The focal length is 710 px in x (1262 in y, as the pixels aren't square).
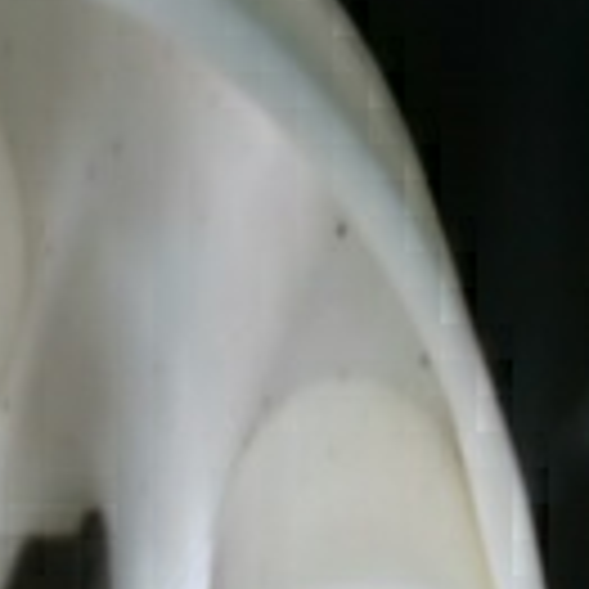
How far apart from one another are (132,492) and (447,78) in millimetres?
44

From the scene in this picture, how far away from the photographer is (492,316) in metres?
0.09

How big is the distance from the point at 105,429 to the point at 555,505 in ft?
0.20

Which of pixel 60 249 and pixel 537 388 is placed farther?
pixel 537 388

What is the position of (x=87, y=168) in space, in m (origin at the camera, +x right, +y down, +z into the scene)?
(-0.020, -0.007, 0.069)

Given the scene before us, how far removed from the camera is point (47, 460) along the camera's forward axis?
7.6 centimetres

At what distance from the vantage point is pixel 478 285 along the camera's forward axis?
8.9cm

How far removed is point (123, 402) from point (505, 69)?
49 mm

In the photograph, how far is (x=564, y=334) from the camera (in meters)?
0.09

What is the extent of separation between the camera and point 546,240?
88 millimetres

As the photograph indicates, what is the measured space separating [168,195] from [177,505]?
2.0 cm

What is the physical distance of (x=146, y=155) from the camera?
0.07 metres

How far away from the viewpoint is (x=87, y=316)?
0.240 ft

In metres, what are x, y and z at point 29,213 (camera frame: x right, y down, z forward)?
(-0.026, -0.004, 0.069)

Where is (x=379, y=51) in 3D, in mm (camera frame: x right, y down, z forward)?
(10, -16, 82)

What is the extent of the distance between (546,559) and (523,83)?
1.54 inches

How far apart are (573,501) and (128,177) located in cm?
6.5

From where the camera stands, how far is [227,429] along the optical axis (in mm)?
77

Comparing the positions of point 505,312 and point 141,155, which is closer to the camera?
point 141,155

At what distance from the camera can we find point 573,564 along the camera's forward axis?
0.10m
